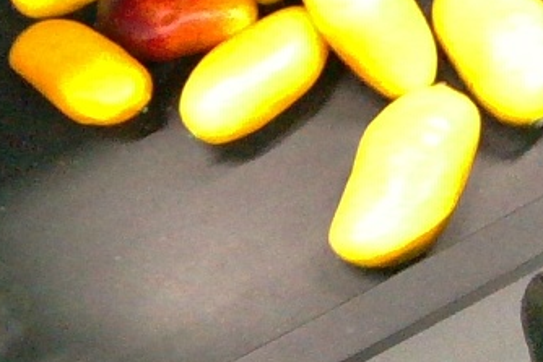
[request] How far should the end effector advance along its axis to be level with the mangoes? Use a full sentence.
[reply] The along-axis distance from the fingertips to the mangoes works out to 29.2 centimetres.
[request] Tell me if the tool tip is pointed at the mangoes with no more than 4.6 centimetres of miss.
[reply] No
